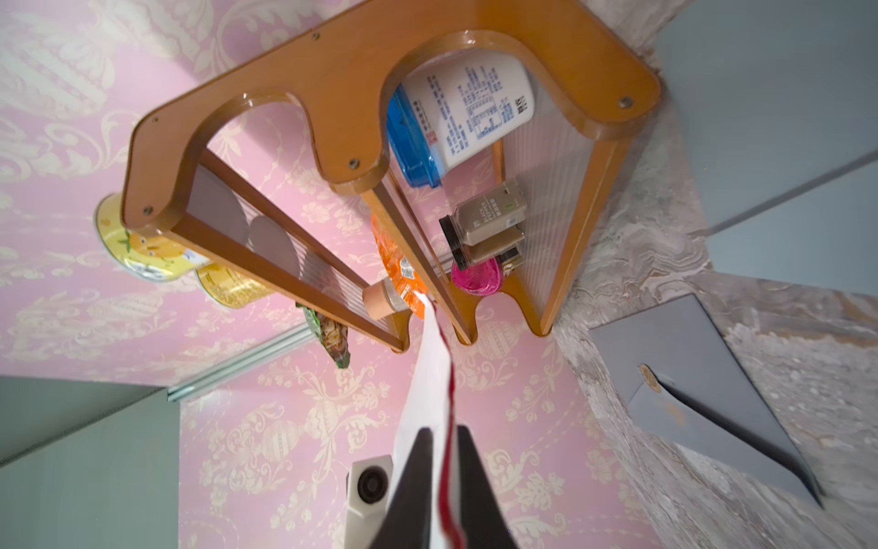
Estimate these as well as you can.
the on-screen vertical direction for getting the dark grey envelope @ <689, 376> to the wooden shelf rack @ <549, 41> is up
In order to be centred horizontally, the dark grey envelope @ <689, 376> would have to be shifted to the left.
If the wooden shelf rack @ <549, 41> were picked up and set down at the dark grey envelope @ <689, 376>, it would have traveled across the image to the right.
